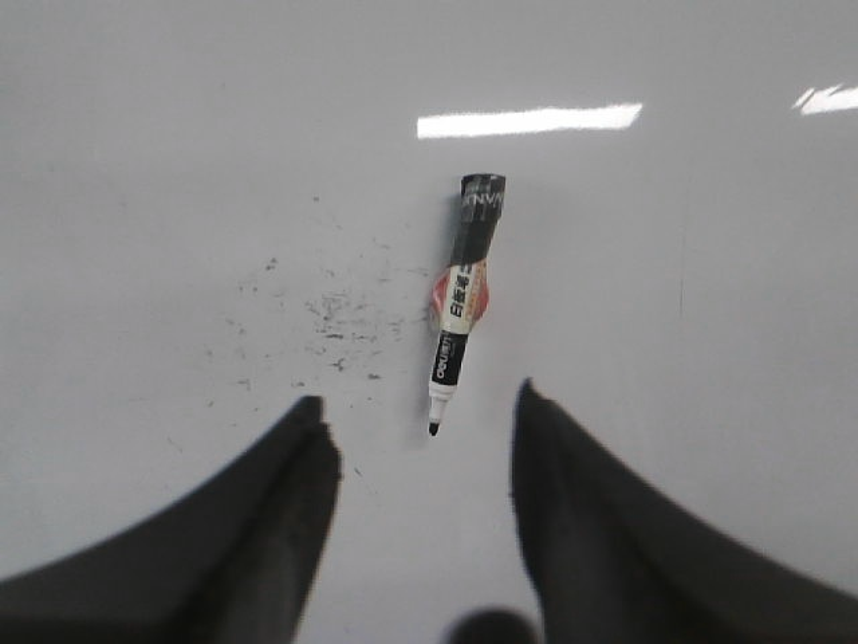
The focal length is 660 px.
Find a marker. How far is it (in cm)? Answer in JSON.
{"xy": [460, 294], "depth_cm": 32.4}
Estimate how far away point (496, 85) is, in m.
0.328
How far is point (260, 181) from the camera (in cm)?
33.1
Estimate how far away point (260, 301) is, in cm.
34.3
